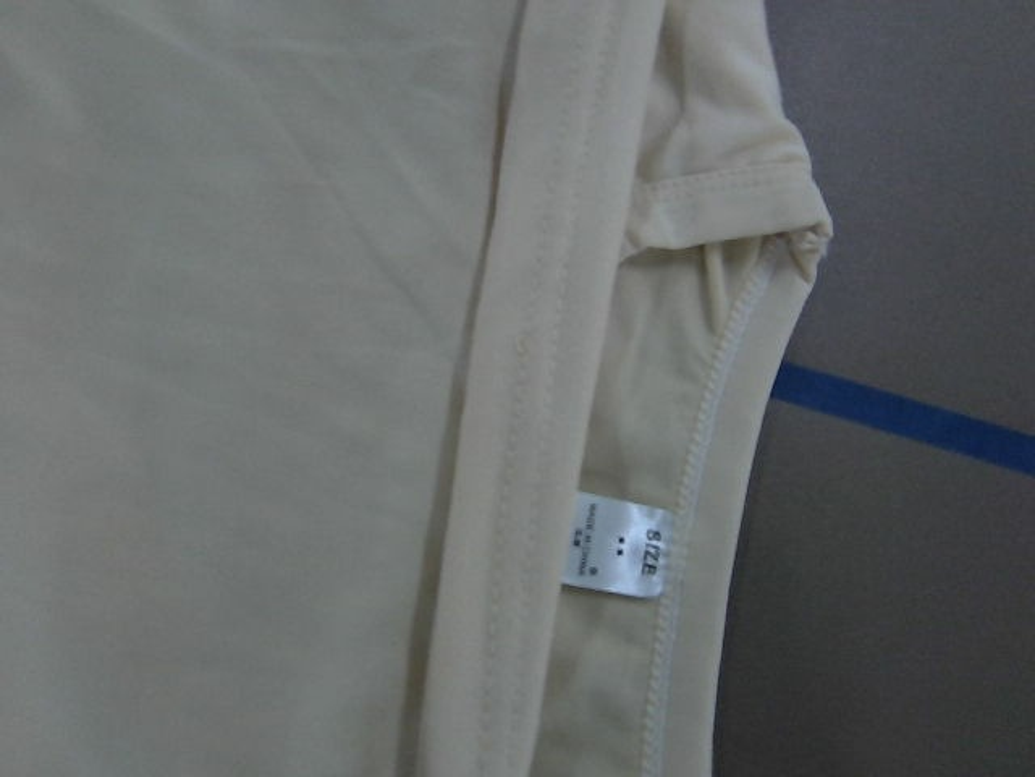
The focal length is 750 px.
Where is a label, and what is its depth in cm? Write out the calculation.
Location: (620, 538)
Endpoints: (569, 538), (666, 555)
Apparent span = √((666 - 569)² + (555 - 538)²) = 98 px
Actual span ≈ 2.3 cm
Depth = focal length · actual span / apparent span = 750 · 2.3 / 98 = 17.6 cm
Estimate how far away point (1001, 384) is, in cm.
19.0
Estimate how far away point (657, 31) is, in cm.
19.1
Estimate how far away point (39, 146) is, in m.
0.165
